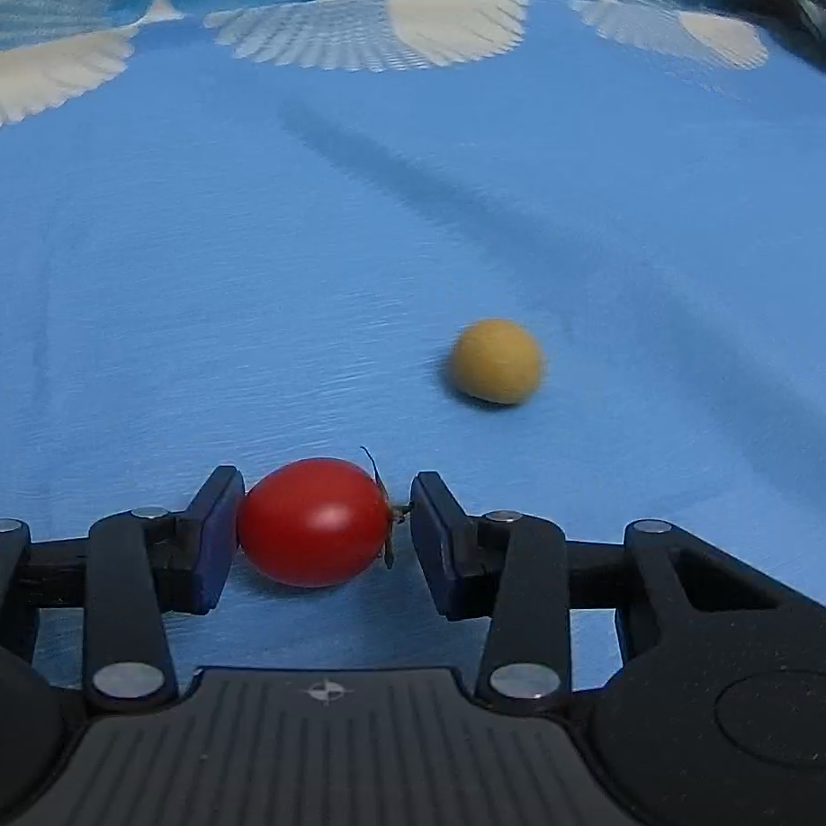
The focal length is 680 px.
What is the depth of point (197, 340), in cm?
22.4
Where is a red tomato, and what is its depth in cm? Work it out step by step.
Location: (312, 522)
Opposite edges: (248, 556), (381, 490)
Apparent size = √((381 − 248)² + (556 − 490)²) = 148 px
True size ≈ 3.0 cm
Depth = focal length × true size ÷ apparent size = 680 × 3.0 ÷ 148 = 13.8 cm
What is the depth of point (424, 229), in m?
0.27
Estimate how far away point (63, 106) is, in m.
0.37
